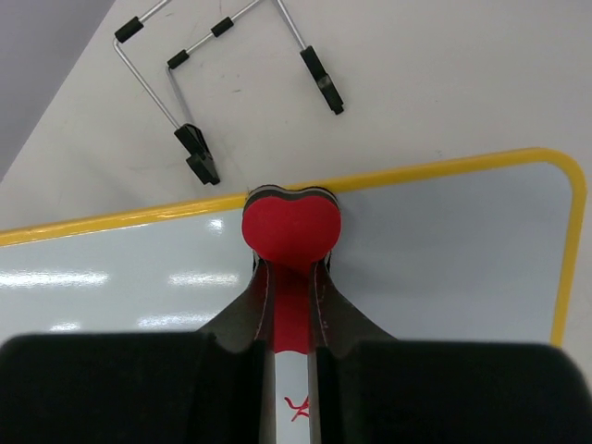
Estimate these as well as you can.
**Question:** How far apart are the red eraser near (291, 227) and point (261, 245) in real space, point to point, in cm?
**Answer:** 1.3cm.

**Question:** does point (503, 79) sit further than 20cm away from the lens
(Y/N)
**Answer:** Y.

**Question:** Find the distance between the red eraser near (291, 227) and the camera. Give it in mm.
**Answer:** 131mm.

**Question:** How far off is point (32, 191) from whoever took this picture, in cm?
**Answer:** 47.6cm.

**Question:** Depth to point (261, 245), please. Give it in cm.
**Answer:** 13.3cm.

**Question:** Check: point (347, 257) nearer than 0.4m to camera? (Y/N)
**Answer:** Y.

